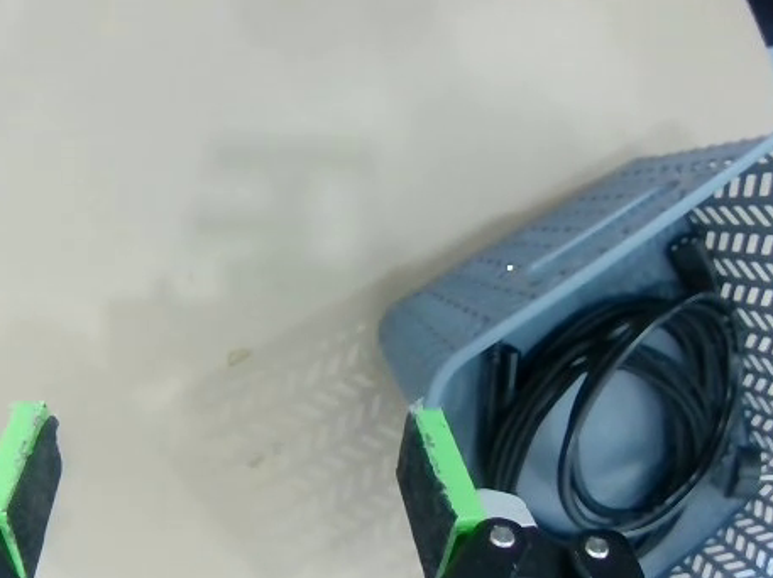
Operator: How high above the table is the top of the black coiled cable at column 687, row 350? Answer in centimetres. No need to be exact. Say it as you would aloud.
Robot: five centimetres
